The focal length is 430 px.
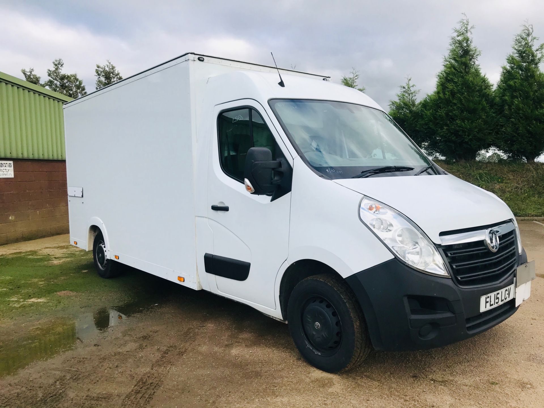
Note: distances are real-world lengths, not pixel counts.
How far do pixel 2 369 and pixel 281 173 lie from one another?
2924 mm

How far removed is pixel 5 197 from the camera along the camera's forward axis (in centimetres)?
1010

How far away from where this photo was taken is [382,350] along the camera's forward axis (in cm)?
296

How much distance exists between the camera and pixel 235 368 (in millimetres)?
3543

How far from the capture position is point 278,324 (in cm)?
454

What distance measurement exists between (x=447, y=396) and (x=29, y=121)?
36.6 ft

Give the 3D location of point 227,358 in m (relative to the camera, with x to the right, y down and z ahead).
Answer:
(-0.38, 1.34, 3.75)

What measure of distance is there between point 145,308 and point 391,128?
3.53 metres

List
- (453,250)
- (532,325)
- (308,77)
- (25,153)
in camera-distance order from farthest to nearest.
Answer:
(25,153) → (308,77) → (532,325) → (453,250)

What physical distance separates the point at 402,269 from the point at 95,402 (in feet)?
7.75

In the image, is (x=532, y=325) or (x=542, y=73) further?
(x=542, y=73)

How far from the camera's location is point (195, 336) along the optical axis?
4289 mm

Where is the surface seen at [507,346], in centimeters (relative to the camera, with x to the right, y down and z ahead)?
(206, 124, 377)

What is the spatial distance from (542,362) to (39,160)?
36.8ft

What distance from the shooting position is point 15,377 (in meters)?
3.54

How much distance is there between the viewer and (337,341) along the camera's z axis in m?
3.21

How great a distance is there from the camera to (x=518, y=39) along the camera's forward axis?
14016 mm

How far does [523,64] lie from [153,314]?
14139 millimetres

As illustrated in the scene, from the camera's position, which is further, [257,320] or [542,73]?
[542,73]

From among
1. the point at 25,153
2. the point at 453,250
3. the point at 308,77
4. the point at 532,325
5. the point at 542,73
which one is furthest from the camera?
the point at 542,73

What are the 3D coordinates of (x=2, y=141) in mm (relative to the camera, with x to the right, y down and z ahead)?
(-6246, -1453, 9992)

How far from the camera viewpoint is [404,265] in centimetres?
279
